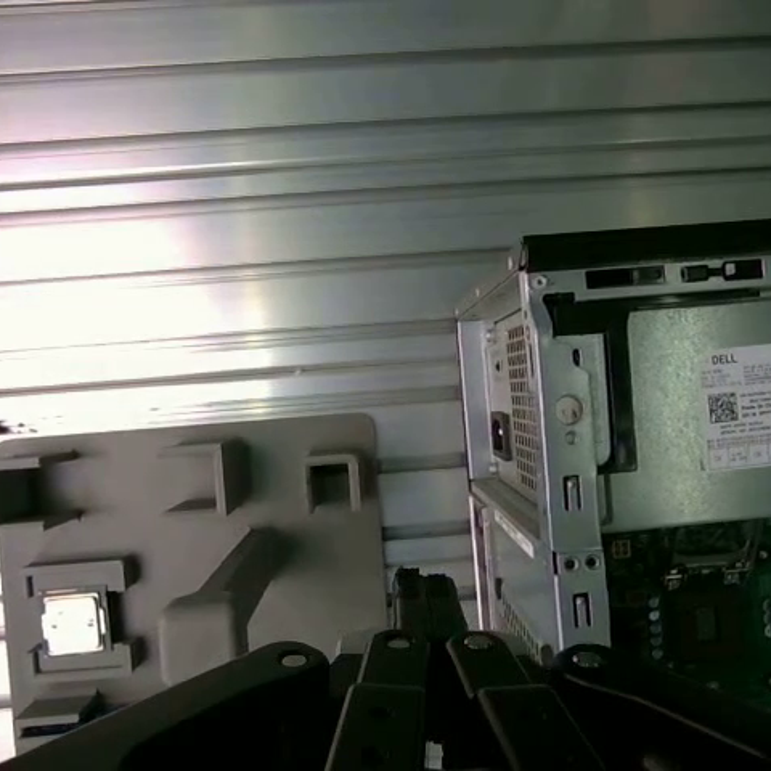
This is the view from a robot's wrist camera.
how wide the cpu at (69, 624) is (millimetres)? 34
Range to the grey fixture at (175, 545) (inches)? 14.3
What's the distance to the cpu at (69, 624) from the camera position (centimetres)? 34.9
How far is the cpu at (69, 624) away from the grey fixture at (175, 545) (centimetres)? 6.9
